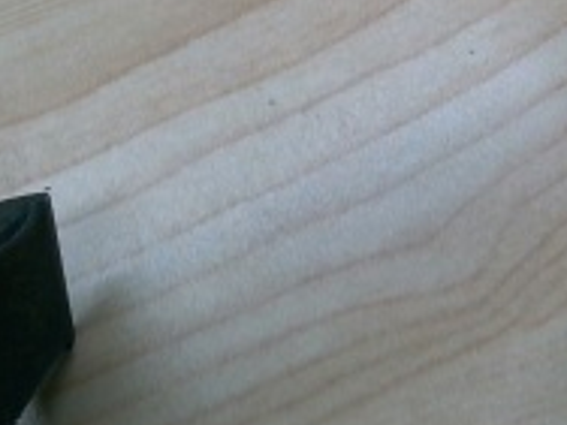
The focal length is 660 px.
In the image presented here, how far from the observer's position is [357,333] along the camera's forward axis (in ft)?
0.30

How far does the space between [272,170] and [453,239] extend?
30mm

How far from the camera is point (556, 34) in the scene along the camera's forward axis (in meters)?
0.11

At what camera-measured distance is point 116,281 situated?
0.325ft

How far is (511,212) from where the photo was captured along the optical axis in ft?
0.32

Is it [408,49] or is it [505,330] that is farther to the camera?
[408,49]

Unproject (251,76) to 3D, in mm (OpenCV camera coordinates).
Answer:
(-5, -23, 112)

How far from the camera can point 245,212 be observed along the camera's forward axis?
0.10 m

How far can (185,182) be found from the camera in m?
0.10

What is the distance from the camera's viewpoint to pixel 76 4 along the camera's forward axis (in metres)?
0.12

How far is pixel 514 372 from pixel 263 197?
0.04 metres

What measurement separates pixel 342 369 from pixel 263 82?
5.0 centimetres

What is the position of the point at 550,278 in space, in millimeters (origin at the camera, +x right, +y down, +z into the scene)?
(40, 10, 94)

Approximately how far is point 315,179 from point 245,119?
0.02 metres

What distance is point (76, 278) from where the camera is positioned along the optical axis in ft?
0.33

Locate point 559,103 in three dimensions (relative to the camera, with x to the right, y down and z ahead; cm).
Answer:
(4.6, -1.8, 10.6)

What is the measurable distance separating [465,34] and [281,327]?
6.0 centimetres

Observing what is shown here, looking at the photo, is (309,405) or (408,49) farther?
(408,49)

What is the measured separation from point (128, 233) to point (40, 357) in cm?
2.6

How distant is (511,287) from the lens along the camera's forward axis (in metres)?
0.09

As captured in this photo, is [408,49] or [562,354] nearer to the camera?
[562,354]
